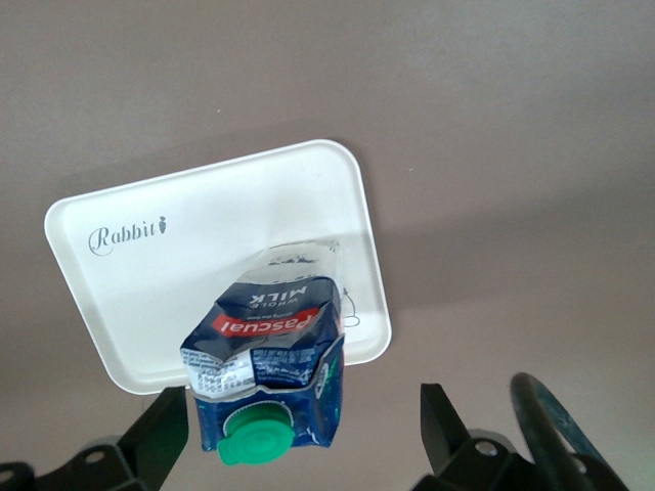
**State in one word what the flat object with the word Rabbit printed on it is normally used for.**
Serving

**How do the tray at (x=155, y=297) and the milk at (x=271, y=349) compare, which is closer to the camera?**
the milk

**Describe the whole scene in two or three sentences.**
A white tray with rounded corners and the word Rabbit printed on it sits on a plain grey-brown surface. A dark blue milk carton with a red label and a green cap is on the tray. Black gripper parts are visible along the bottom edge of the photo.

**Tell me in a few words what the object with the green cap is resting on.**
On the white tray

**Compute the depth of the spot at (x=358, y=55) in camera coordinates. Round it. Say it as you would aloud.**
thirteen inches

